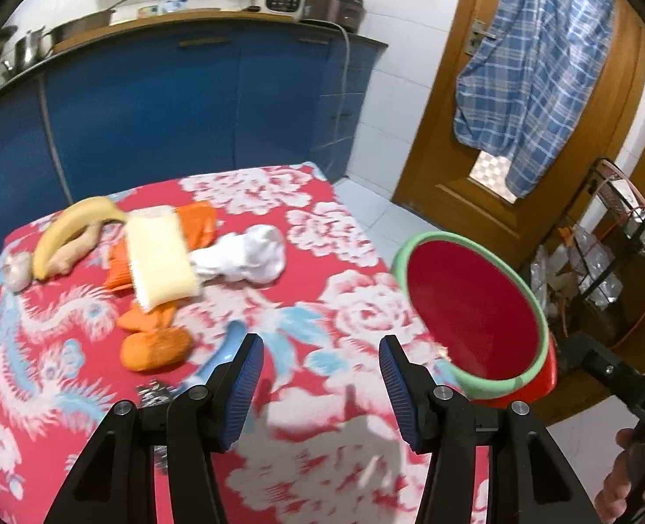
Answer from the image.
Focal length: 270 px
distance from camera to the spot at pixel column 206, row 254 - 0.22 m
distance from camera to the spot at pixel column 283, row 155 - 0.91 m
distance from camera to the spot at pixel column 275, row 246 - 0.23 m
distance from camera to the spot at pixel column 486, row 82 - 0.76 m
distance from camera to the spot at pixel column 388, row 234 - 1.21 m
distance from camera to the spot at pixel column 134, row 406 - 0.06 m
